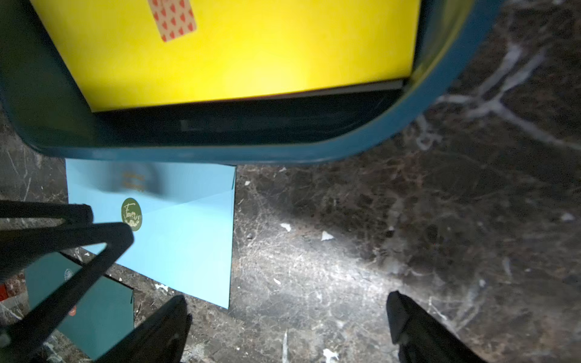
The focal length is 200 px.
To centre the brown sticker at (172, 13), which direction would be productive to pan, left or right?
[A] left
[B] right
[A]

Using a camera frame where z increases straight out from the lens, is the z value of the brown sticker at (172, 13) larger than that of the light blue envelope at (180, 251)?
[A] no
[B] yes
[A]

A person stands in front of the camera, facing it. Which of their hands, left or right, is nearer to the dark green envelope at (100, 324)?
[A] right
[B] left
[A]

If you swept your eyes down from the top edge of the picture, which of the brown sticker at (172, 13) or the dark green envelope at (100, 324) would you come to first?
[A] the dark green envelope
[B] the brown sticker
[B]

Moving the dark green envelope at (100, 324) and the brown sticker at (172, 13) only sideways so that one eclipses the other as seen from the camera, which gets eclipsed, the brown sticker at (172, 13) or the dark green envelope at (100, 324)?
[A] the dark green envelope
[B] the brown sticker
[A]

